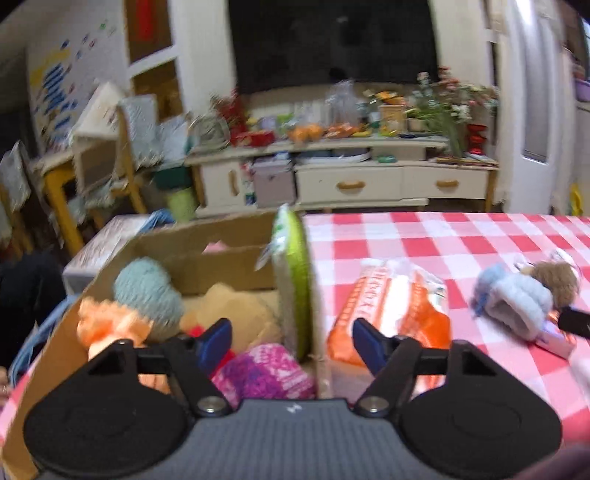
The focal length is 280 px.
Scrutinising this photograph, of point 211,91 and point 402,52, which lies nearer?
point 402,52

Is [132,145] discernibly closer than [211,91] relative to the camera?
Yes

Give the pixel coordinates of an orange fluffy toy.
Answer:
(107, 325)

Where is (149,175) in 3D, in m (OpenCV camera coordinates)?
(-0.838, -0.477, 1.382)

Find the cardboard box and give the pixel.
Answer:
[221, 255]

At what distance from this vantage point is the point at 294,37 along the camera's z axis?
1070 mm

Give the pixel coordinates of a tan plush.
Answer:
[232,310]

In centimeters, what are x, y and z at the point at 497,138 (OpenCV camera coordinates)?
(104.5, -61.7, 102.7)

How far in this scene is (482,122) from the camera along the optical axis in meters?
1.129

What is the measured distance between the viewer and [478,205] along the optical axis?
1210 millimetres

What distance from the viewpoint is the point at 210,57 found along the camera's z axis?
3.900ft

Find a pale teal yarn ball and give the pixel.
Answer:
(148, 290)

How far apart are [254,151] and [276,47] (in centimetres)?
60.2

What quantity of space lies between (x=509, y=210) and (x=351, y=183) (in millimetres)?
874

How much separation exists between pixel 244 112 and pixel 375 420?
61.26 inches

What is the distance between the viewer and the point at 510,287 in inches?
7.89

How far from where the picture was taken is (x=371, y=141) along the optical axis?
1.133 m

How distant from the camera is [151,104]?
122.2 cm

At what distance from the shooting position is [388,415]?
56 millimetres

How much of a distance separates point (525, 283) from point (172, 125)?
5.633 ft
